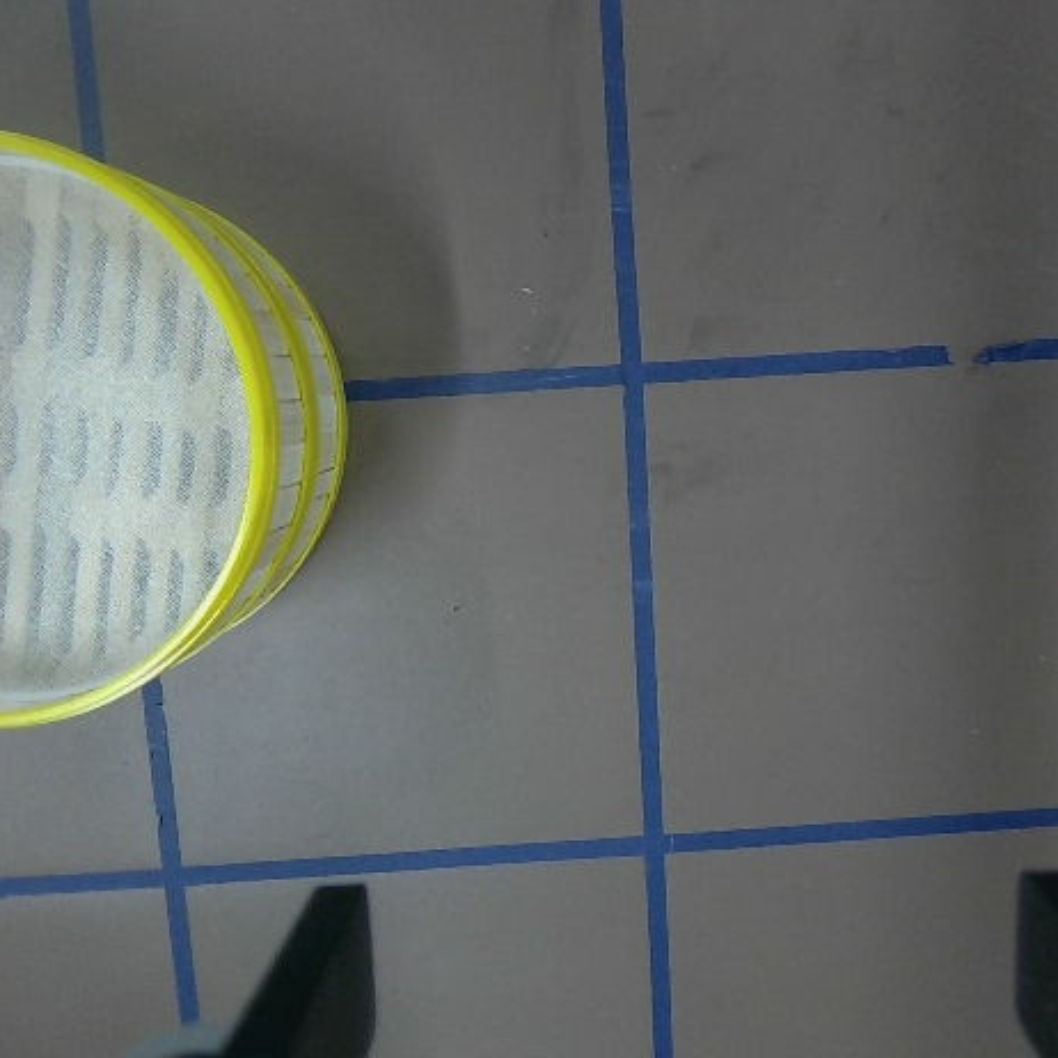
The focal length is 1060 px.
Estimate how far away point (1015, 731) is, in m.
0.535
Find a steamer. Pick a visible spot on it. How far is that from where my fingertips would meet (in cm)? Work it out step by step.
Where the fingertips would meet: pixel (687, 899), depth ≈ 16.0 cm
Steamer: pixel (76, 417), depth ≈ 41.6 cm
Forward = object depth - fingertip depth = 41.6 - 16.0 = 25.6 cm
Right of the fingertips ≈ -22.3 cm
Down from the fingertips ≈ -9.3 cm
Straight-line distance = √(forward² + right² + down²) = √(25.6² + (-22.3)² + (-9.3)²) = 35.2 cm
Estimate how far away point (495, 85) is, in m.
0.487
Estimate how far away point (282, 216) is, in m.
0.492
